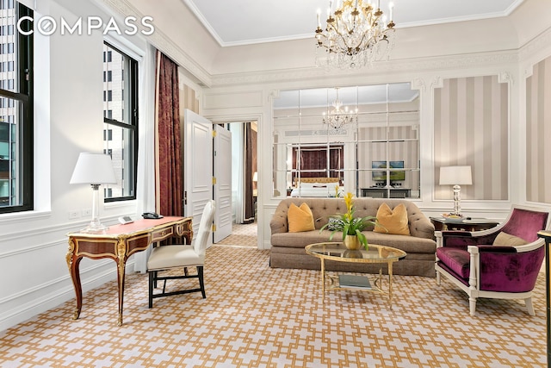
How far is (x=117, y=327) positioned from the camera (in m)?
2.49

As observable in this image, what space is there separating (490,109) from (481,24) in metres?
1.24

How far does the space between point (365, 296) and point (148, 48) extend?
4.11 metres

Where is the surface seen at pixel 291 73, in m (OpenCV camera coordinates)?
(0.28, -1.95, 5.26)

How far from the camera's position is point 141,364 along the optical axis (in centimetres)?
198

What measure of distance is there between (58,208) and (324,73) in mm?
4271

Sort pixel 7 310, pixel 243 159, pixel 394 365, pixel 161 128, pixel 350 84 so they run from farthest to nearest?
pixel 243 159 > pixel 350 84 > pixel 161 128 > pixel 7 310 > pixel 394 365

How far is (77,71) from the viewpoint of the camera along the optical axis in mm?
3146

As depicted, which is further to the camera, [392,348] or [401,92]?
[401,92]

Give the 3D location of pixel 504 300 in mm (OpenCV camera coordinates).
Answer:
(2414, 1223, 3129)

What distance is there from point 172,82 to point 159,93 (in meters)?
0.44

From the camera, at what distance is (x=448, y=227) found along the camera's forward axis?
13.6 ft

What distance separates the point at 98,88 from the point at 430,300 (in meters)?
4.35

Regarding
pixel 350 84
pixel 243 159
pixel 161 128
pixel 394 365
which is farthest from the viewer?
pixel 243 159

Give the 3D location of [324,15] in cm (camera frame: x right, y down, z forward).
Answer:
(67, -232, 409)

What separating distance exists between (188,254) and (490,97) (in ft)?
16.0

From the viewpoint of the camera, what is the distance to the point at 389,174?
16.3ft

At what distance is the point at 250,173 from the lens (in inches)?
341

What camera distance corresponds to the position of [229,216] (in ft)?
21.7

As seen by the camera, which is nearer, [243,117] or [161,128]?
[161,128]

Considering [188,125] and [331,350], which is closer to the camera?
[331,350]

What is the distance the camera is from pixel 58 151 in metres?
2.92

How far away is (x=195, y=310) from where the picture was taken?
111 inches
